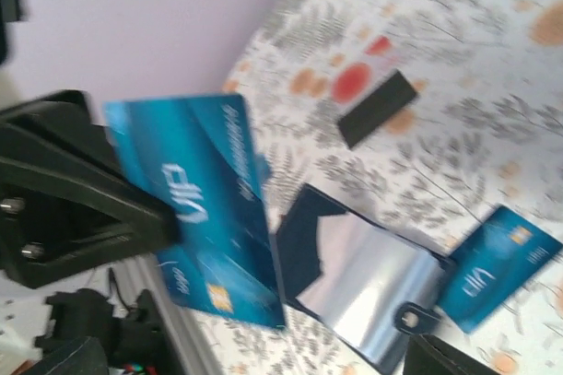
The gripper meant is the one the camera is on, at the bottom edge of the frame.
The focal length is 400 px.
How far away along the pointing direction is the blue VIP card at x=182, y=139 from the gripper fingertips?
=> Something like 4.4 cm.
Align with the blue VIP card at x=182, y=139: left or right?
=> It's left for the blue VIP card at x=182, y=139.
